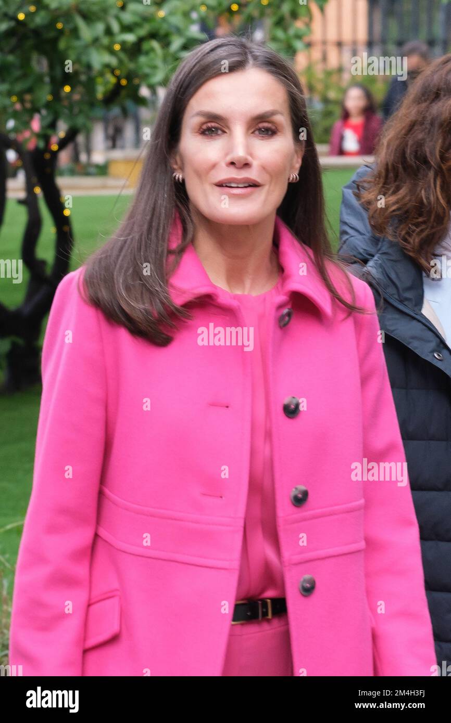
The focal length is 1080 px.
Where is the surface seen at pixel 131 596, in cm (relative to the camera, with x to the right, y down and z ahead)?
(-16, 41, 186)

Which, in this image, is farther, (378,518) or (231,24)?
(231,24)

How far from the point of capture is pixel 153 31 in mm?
5691

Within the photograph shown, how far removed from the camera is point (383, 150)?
2807mm

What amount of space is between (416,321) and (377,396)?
0.52 m

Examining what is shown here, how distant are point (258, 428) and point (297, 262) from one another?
35 centimetres

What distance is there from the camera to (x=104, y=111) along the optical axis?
257 inches

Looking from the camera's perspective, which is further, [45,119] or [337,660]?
[45,119]

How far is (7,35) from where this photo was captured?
18.5ft

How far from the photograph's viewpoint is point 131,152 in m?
14.4

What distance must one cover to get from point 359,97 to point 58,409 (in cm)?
870

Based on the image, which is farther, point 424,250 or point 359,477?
point 424,250

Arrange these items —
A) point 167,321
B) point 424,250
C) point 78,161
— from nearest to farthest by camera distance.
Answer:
point 167,321 < point 424,250 < point 78,161

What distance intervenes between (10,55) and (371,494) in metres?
4.26

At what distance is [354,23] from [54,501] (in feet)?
42.1

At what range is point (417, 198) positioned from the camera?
2.70 m

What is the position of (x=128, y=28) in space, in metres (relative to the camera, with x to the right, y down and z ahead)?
(-0.51, -1.75, 5.64)

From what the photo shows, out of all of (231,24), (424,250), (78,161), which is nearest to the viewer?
(424,250)

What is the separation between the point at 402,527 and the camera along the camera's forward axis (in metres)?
2.09

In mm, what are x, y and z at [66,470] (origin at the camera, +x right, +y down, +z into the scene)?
(-272, 187, 1846)

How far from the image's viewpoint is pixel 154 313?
186 centimetres

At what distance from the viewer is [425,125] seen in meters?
2.72
